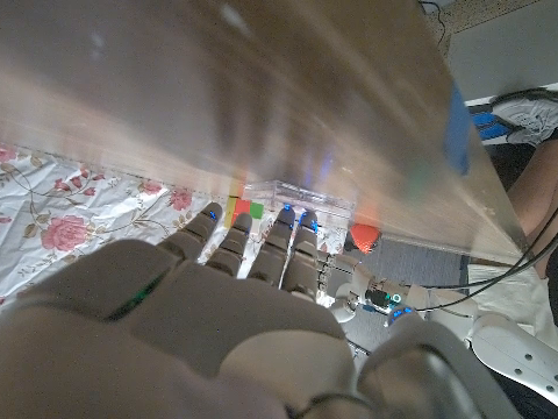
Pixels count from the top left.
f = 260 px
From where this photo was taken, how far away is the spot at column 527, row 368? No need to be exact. 35 centimetres
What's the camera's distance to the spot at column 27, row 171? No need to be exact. 55 centimetres
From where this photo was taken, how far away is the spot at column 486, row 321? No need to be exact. 39 centimetres
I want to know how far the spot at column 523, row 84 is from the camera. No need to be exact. 91 centimetres
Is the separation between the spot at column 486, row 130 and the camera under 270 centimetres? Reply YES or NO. YES
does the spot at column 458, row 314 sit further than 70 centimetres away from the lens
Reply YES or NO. NO
